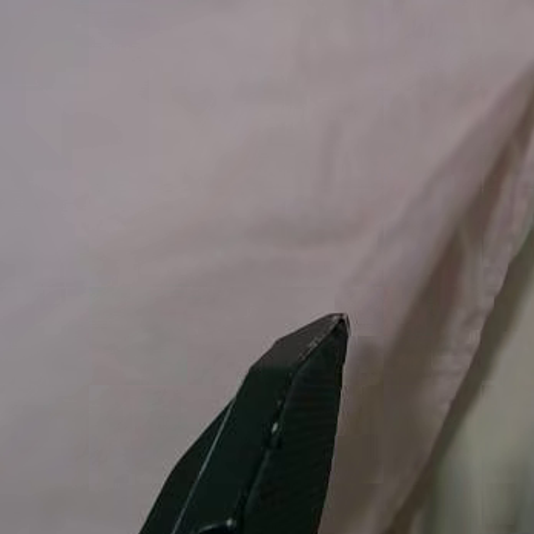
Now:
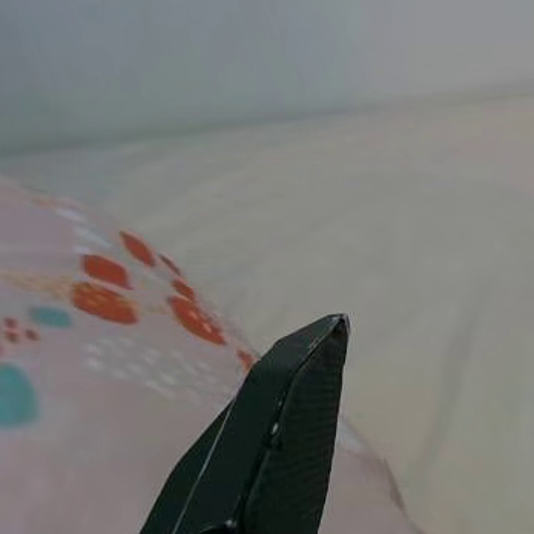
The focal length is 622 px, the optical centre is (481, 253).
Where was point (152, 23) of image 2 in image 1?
out of view
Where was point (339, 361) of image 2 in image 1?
on the gripper
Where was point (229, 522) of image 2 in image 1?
on the gripper
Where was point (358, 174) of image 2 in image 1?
out of view
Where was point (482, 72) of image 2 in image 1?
out of view
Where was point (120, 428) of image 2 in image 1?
out of view
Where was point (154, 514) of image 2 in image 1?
on the gripper
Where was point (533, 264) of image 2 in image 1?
out of view
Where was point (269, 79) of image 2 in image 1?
out of view
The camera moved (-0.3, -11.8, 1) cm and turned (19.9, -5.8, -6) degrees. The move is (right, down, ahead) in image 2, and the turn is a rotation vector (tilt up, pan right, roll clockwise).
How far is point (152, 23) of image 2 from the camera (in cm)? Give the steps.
In image 1: out of view, so can't triangulate
Depth ≈ 88.0 cm
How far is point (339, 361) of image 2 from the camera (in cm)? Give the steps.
In image 1: it moves with the camera, so can't triangulate
Depth ≈ 10.8 cm
